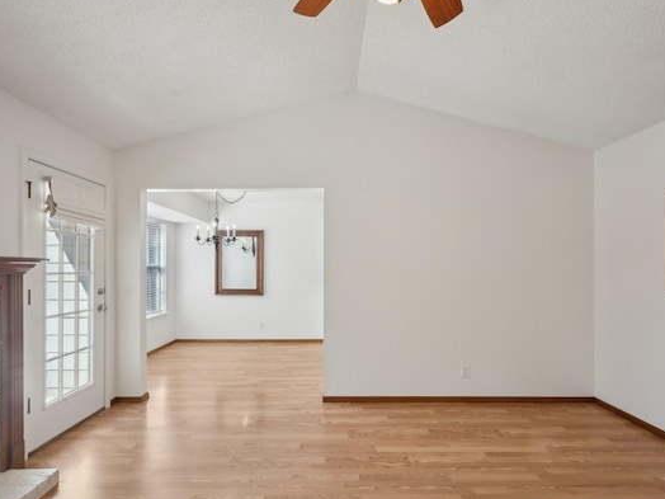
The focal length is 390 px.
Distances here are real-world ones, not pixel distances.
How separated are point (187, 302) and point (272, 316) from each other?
1555 millimetres

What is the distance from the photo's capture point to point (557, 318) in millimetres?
3817

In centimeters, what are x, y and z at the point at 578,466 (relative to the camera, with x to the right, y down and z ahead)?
(171, 151, 257)

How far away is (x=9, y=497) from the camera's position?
233cm

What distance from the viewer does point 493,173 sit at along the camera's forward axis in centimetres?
390

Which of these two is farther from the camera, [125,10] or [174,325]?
[174,325]

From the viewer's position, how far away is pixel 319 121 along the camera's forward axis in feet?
13.2

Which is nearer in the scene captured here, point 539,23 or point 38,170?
point 539,23

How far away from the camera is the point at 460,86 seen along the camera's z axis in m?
3.38

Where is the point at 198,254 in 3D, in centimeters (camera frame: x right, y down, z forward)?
(-240, 10, 723)

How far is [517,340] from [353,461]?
83.9 inches

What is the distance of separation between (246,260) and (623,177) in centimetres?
568

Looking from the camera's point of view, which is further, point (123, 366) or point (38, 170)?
point (123, 366)

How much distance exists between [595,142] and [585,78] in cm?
116

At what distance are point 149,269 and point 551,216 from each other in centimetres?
594

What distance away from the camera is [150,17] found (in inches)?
95.1

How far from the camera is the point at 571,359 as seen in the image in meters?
3.80

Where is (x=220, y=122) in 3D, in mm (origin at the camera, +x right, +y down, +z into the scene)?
(-1126, -1286, 4060)

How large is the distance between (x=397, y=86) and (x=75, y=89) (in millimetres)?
2608

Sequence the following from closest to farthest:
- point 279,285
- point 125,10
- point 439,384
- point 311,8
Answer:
point 311,8 → point 125,10 → point 439,384 → point 279,285

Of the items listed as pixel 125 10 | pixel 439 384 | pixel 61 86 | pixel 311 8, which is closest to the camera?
pixel 311 8

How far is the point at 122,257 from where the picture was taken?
13.5 feet

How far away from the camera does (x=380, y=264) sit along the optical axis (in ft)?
12.9
